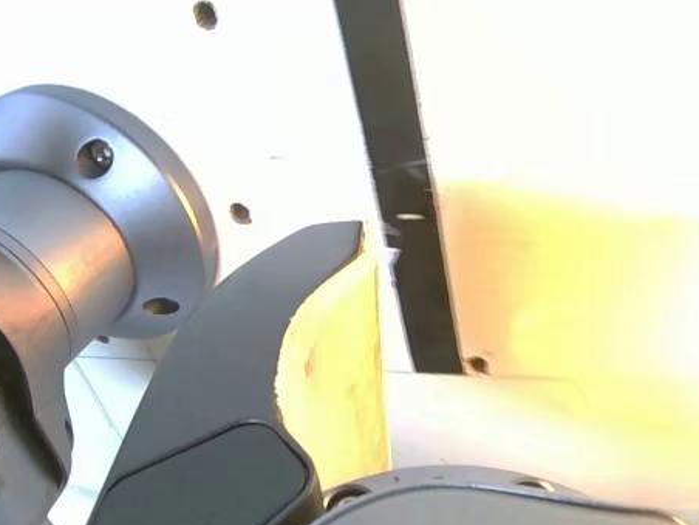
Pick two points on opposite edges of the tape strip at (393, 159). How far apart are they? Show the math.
True span ≈ 1.8 cm
Opposite edges: (369, 164), (426, 154)
Span in the image = √((426 − 369)² + (164 − 154)²) = 58 px
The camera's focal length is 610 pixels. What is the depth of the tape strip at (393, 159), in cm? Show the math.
Depth = focal length × true span ÷ span in the image = 610 × 1.8 ÷ 58 = 18.9 cm
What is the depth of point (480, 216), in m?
0.193
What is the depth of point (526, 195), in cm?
18.5
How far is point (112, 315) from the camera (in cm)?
21.8
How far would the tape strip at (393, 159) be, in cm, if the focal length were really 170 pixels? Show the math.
Depth = focal length × true span ÷ span in the image = 170 × 1.8 ÷ 58 = 5.3 cm
